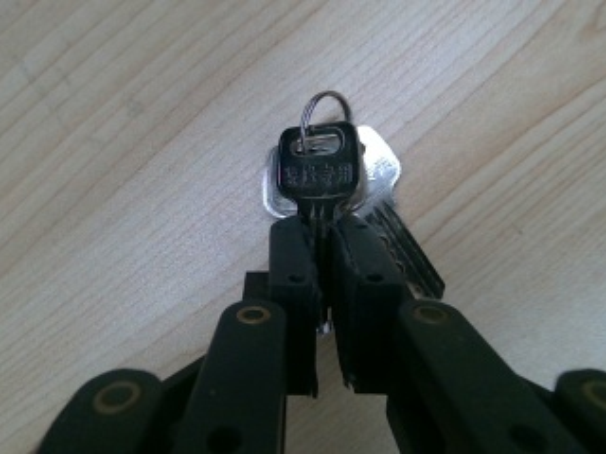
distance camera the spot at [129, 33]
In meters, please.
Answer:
0.121
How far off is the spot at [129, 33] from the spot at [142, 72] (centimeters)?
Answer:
1.4
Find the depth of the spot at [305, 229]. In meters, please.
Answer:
0.094
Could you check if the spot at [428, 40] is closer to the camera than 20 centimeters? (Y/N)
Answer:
Y.
